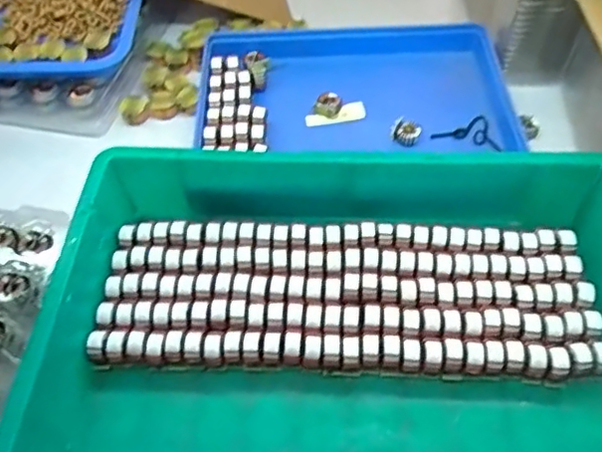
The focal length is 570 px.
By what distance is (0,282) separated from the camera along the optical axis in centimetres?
45.4

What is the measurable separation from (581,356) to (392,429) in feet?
0.49

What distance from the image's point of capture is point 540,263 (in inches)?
18.54

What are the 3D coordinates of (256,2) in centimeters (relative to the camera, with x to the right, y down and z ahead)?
(-6.0, -30.0, 76.3)

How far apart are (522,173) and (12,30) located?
1.916 ft

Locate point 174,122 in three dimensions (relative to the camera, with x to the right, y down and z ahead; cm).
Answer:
(-13.9, -11.4, 62.7)

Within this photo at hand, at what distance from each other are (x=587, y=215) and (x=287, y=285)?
10.52 inches

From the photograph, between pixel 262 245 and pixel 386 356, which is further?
pixel 262 245

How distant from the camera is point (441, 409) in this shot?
42.8cm

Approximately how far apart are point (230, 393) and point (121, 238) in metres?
0.17

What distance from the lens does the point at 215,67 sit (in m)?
0.63

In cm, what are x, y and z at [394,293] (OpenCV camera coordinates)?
(7.5, 5.4, 45.8)

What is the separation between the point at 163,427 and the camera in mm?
424

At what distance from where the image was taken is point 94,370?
0.44 metres

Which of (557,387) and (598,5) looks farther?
(598,5)

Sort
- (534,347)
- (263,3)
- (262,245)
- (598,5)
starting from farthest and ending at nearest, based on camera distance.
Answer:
(263,3) → (598,5) → (262,245) → (534,347)

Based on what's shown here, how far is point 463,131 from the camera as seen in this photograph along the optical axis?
1.945 feet

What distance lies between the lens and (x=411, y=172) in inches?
19.49

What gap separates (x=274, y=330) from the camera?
17.45 inches

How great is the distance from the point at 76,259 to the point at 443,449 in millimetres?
310

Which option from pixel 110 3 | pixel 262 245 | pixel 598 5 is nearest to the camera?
pixel 262 245

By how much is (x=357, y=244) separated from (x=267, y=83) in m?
0.26

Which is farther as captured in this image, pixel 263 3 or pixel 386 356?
pixel 263 3
